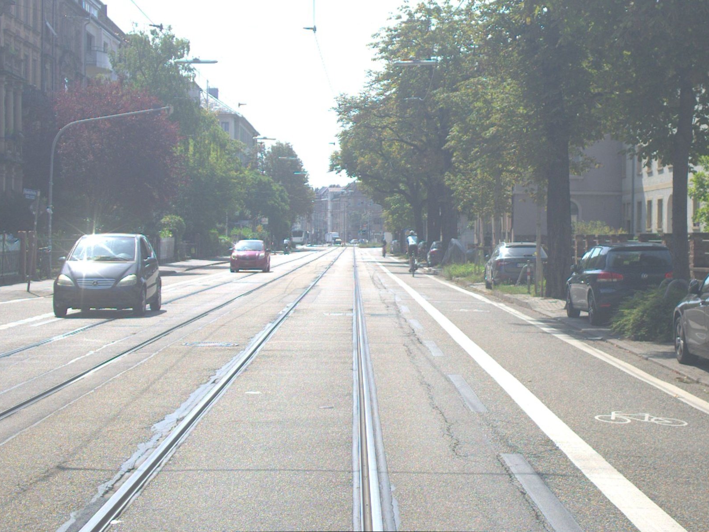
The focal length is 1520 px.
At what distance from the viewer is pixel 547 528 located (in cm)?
833

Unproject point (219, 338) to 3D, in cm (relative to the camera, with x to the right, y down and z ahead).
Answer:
(-198, 105, 2225)

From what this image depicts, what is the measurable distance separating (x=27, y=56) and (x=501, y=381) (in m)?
53.2

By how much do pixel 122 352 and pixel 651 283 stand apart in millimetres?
11086

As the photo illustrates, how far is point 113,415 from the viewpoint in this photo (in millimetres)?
12834

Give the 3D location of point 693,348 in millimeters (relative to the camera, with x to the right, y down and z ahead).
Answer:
(4401, 1066, 19713)

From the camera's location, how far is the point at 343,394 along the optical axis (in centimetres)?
1470

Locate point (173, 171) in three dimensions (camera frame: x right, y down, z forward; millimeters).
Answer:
(-8318, -4324, 69982)

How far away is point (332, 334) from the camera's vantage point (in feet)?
76.6

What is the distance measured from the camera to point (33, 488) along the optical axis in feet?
30.4

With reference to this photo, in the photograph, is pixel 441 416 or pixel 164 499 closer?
pixel 164 499

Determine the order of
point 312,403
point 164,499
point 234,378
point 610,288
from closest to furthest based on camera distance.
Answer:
point 164,499 < point 312,403 < point 234,378 < point 610,288

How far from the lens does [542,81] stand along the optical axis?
3514cm

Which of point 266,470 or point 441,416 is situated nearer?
point 266,470

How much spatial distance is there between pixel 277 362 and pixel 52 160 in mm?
53148

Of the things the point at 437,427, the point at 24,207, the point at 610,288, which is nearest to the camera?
the point at 437,427

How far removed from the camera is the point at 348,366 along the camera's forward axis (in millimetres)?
17854

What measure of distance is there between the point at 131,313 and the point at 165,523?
2102 centimetres

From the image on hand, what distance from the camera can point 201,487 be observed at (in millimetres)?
9408

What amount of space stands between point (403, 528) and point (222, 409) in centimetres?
548

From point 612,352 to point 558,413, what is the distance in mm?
7944

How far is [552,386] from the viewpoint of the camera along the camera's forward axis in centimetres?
1597

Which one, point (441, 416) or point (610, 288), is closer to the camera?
point (441, 416)
